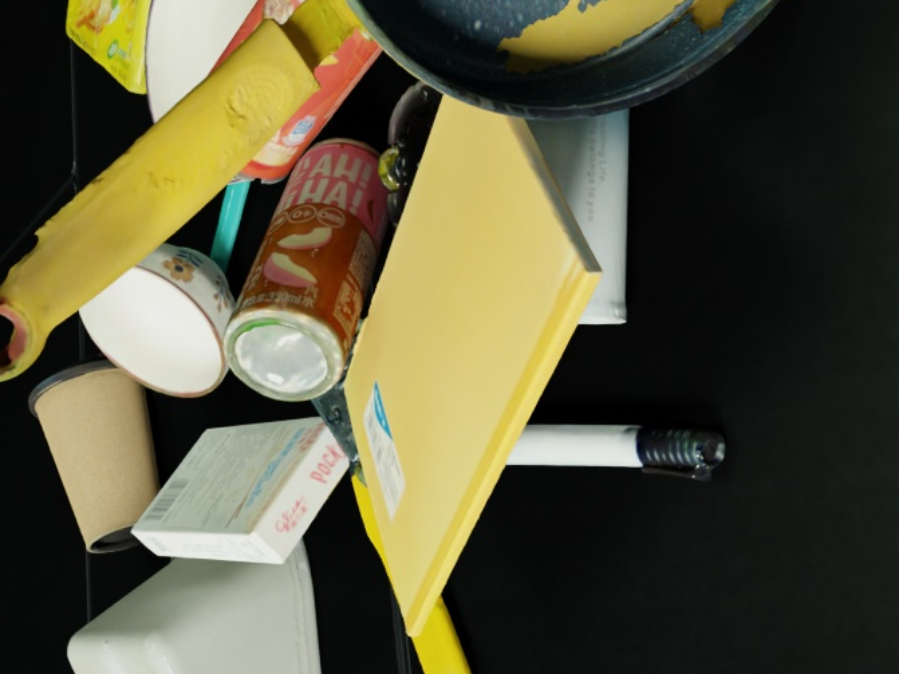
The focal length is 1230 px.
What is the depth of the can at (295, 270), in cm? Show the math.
Edges: (355, 141), (269, 398)
Physical span parallel to the image plane ~ 13.4 cm
Span in pixels = sqrt((355 - 269)**2 + (398 - 141)**2) = 271 px
Depth = focal length * physical span / span in pixels = 1230 * 13.4 / 271 = 60.8 cm
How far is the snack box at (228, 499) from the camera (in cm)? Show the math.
Edges: (133, 533), (347, 457)
Physical span parallel to the image plane ~ 13.2 cm
Span in pixels = sqrt((347 - 133)**2 + (533 - 457)**2) = 227 px
Depth = focal length * physical span / span in pixels = 1230 * 13.2 / 227 = 71.5 cm
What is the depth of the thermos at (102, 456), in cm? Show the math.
Edges: (65, 369), (134, 544)
Physical span parallel to the image plane ~ 14.2 cm
Span in pixels = sqrt((134 - 65)**2 + (544 - 369)**2) = 188 px
Depth = focal length * physical span / span in pixels = 1230 * 14.2 / 188 = 92.9 cm
